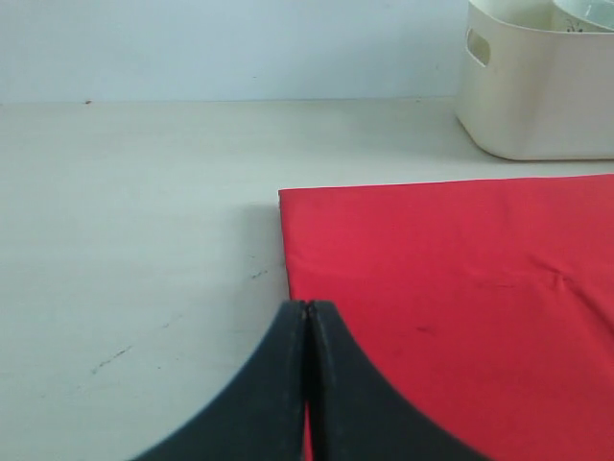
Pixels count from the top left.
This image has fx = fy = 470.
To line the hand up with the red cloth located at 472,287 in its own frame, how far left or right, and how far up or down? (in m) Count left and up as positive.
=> [-0.119, -0.102]
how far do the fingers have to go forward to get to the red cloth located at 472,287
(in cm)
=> 20.1
